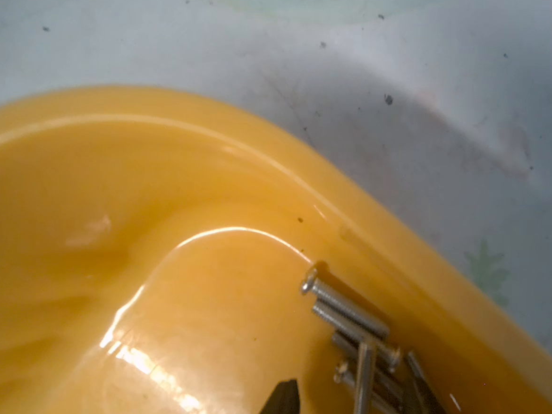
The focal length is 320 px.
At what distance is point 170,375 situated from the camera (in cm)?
11.4

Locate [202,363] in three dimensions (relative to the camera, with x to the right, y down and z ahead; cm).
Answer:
(-2.3, 4.9, 11.2)

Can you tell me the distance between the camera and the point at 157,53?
0.13 metres

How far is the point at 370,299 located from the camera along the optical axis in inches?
4.10

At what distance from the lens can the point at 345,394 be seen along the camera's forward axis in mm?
104

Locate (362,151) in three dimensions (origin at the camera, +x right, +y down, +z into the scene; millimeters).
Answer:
(33, -19, 114)

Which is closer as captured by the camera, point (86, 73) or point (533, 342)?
point (533, 342)

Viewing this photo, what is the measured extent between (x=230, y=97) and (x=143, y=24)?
0.04 metres

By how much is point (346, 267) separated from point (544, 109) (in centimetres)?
9.6

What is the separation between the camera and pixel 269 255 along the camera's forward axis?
11.1 cm

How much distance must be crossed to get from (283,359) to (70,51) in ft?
0.42

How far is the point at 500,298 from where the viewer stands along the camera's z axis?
102mm

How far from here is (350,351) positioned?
0.335 feet

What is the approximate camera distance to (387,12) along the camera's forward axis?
0.12 metres

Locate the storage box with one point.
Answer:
[32, 173]

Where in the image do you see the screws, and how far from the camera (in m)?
(359, 408), 0.097 m

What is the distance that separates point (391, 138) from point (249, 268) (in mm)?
67

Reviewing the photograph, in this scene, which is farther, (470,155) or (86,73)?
(86,73)
